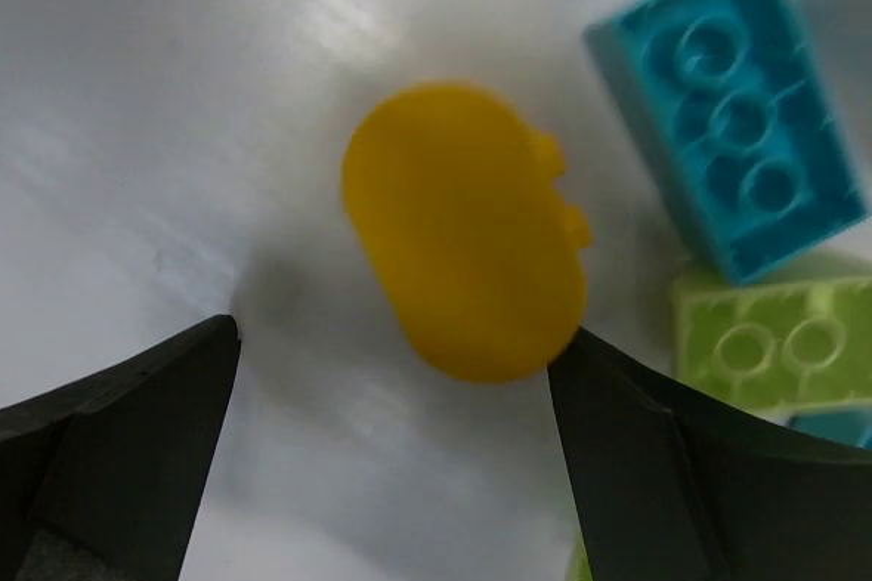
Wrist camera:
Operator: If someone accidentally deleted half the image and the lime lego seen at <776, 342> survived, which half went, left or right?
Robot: Left
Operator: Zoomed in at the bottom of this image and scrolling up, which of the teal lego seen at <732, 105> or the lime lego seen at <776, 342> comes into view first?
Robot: The lime lego
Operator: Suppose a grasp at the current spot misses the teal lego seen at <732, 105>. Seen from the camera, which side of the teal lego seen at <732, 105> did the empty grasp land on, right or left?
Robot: Left
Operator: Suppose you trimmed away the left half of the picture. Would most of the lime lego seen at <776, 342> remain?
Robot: Yes
